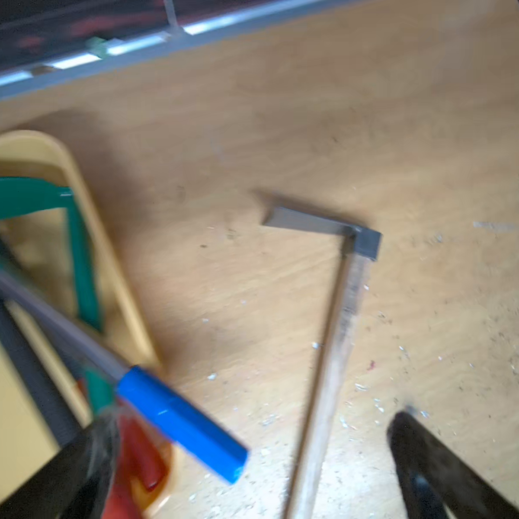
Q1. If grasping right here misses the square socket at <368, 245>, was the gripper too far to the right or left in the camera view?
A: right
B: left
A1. B: left

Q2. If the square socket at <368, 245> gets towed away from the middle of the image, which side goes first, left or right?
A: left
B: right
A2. B: right

